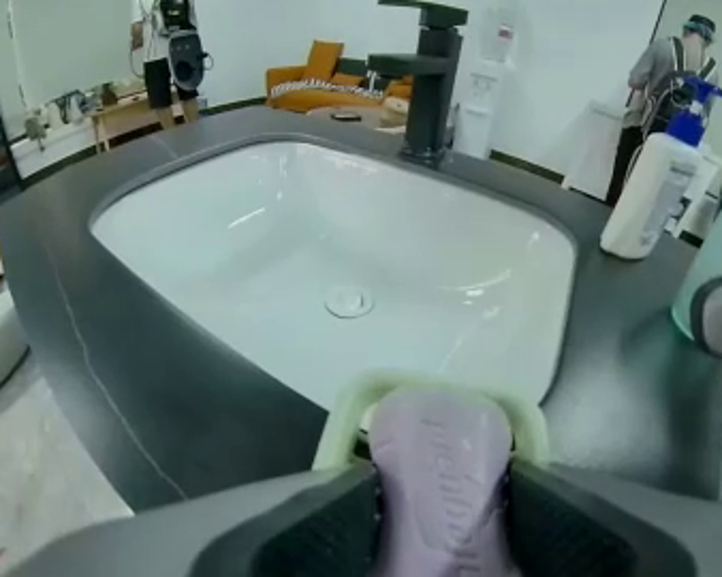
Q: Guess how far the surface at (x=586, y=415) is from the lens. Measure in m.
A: From the viewpoint of this photo, the surface at (x=586, y=415) is 0.119 m away.
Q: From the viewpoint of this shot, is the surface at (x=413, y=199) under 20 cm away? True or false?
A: False.
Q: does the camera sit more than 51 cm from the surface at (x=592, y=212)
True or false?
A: False.
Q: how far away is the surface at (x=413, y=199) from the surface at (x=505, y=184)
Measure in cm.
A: From the surface at (x=505, y=184) to the surface at (x=413, y=199) it is 10.9 cm.
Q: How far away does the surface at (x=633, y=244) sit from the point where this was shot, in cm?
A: The estimated depth of the surface at (x=633, y=244) from the camera is 21.3 cm.
